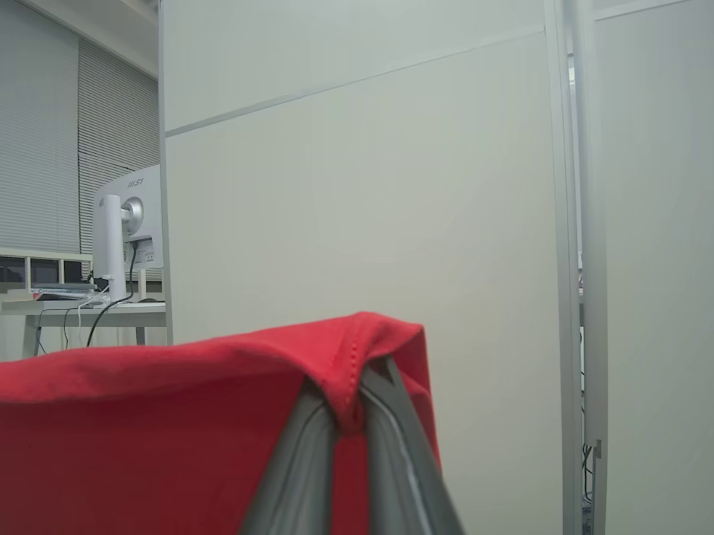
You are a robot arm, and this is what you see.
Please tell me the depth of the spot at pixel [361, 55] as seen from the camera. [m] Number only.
0.797
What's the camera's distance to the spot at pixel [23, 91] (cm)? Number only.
209.1
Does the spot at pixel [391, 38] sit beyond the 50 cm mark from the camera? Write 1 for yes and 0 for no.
1
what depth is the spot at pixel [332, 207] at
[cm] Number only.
81.8
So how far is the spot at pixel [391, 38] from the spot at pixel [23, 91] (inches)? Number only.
96.8
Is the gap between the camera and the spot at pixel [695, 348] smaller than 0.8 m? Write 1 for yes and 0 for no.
1
